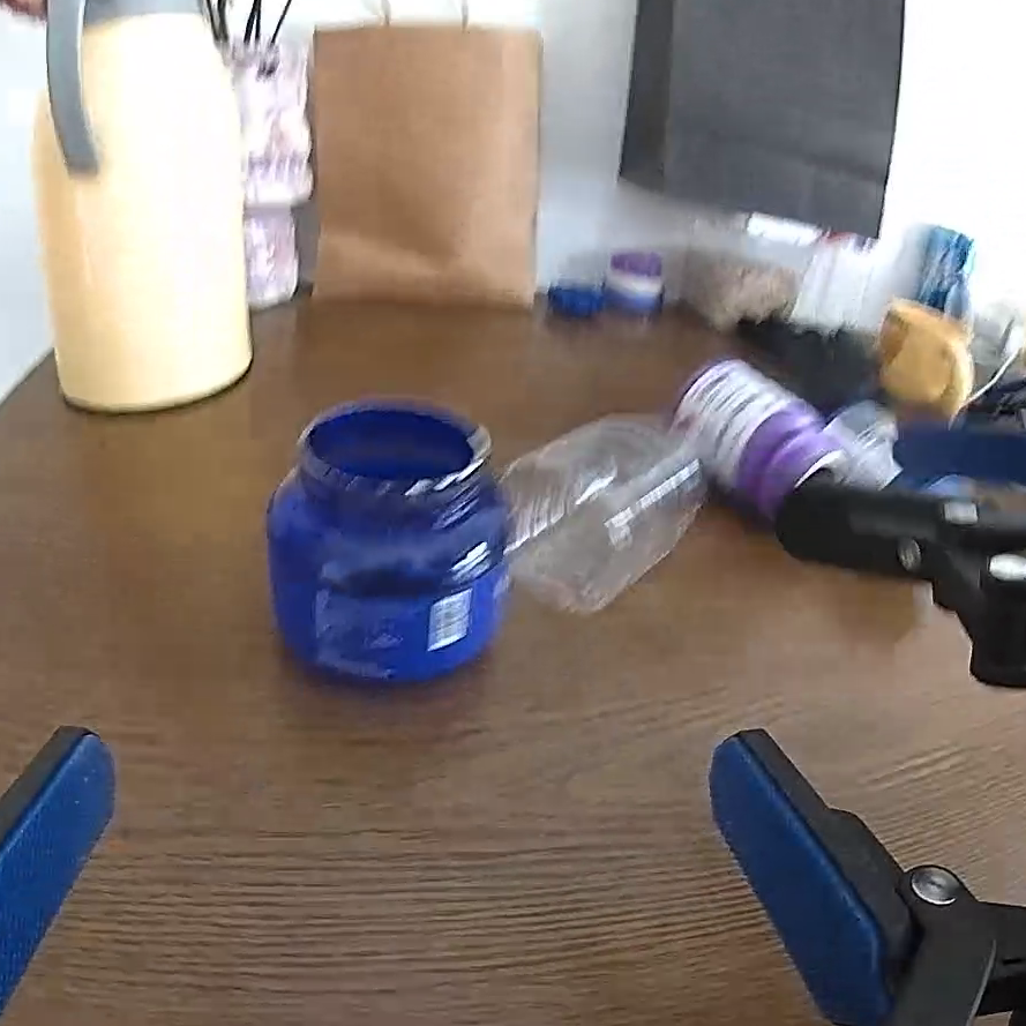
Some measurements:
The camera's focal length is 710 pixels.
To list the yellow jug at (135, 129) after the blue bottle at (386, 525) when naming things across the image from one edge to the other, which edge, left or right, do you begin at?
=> right
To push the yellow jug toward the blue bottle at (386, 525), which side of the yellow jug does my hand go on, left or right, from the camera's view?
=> left
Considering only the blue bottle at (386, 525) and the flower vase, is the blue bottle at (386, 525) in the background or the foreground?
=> the foreground
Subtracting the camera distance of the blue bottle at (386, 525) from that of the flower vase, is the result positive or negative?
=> positive
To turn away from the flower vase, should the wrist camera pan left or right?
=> right
